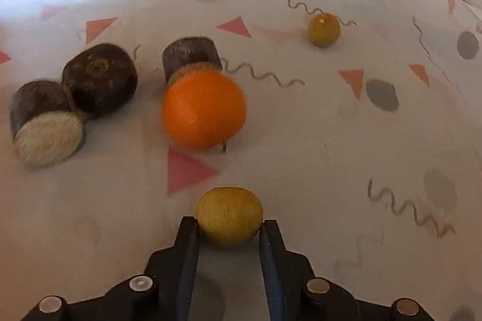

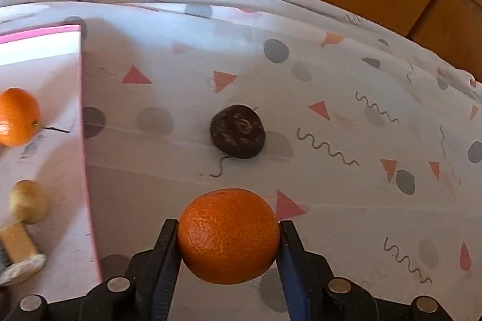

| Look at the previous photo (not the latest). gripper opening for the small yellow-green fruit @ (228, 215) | 2.6 cm |
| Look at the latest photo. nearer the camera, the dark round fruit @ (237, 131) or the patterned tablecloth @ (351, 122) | the dark round fruit |
